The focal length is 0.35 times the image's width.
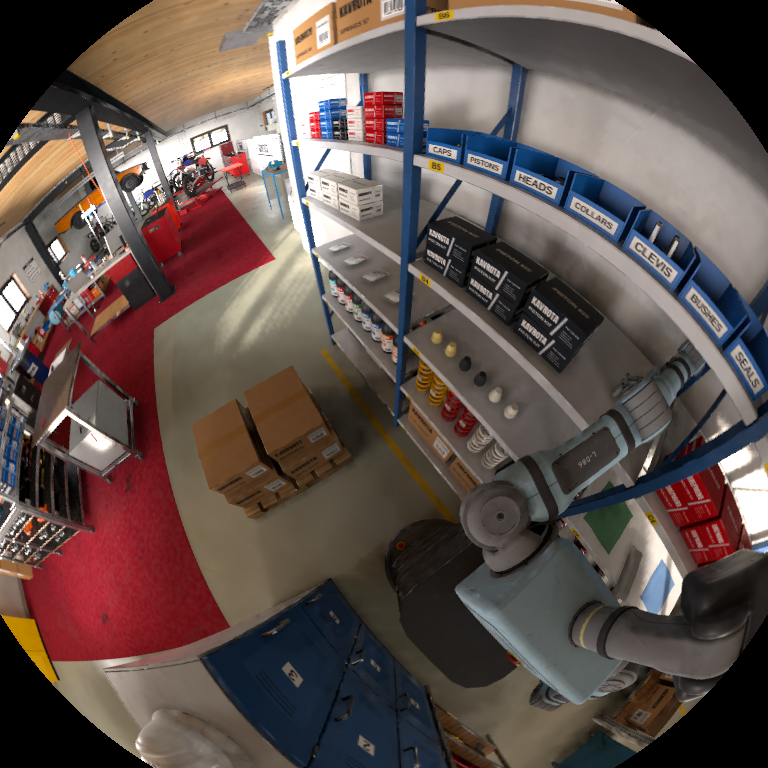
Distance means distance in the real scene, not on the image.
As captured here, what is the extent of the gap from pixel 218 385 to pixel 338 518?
1.522 metres

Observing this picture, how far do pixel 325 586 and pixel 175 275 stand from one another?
4583 millimetres

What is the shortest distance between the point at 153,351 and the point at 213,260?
5.778ft

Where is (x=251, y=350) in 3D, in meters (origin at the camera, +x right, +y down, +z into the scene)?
(-1.210, -0.306, 2.250)

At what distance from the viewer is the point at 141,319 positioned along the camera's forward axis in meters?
2.651

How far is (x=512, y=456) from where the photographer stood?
31.72 inches

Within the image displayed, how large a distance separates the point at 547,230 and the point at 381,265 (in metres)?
0.847

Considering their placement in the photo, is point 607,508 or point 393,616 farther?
point 393,616

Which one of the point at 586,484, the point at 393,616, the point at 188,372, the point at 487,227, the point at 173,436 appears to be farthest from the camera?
the point at 188,372

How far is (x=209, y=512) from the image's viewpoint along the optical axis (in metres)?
1.497

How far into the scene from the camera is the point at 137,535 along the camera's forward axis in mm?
1300

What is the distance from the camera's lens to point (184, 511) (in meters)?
1.477

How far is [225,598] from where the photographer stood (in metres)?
1.176

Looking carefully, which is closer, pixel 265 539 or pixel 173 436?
pixel 265 539

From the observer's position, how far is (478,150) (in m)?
0.403

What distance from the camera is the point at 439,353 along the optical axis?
1.009 m

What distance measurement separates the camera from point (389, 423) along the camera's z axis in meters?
1.874

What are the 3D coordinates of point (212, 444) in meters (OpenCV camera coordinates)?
(-0.920, 0.324, 1.221)

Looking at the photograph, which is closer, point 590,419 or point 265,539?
point 590,419

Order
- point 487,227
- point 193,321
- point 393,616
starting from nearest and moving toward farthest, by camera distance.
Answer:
point 487,227 < point 393,616 < point 193,321

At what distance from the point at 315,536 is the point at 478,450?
111.9cm

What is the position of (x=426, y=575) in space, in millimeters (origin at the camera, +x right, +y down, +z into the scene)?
(90, 408, 470)

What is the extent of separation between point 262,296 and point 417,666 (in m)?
3.514
